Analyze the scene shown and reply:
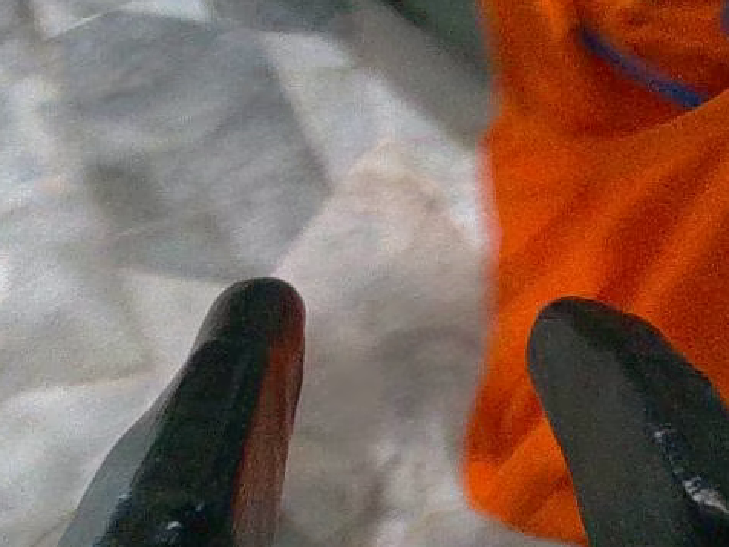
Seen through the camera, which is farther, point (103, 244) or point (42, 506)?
point (103, 244)

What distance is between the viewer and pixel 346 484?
69.4 cm

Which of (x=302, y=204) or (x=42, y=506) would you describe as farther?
(x=302, y=204)

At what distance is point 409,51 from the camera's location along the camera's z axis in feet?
3.310

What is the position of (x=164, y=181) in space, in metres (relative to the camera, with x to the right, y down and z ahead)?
(-0.274, -0.127, 0.865)

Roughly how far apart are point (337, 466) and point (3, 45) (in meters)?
0.783

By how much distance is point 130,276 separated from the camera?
0.800m

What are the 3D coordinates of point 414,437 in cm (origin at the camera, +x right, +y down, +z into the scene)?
(5.9, 19.3, 72.7)

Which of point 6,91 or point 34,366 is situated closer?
point 34,366

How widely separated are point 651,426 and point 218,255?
0.790 meters

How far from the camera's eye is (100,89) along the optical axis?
918 mm

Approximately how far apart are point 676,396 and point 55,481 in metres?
0.743

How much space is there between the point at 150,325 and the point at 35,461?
19.3cm

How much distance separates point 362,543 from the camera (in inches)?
26.30

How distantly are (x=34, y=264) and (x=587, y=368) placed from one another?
843 millimetres

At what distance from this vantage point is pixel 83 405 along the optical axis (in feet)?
2.350

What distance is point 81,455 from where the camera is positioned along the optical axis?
69.0 cm

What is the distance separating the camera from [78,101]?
2.972 ft

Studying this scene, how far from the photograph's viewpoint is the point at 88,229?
826 millimetres

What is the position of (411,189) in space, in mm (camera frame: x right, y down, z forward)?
(68, -121, 892)

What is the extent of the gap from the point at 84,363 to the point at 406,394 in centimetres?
38.3

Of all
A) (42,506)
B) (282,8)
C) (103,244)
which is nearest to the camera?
(42,506)

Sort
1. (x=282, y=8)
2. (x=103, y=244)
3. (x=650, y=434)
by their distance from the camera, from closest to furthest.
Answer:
(x=650, y=434) → (x=103, y=244) → (x=282, y=8)
